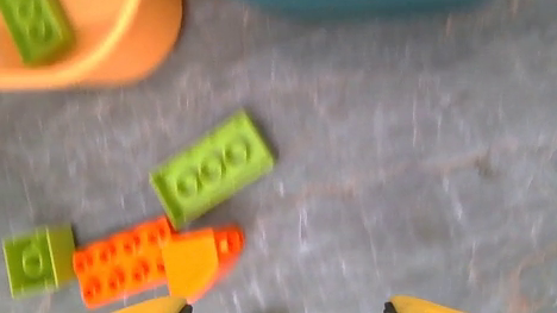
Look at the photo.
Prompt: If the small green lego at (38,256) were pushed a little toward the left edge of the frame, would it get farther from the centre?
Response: yes

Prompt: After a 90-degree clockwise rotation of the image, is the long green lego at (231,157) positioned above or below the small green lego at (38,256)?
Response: below

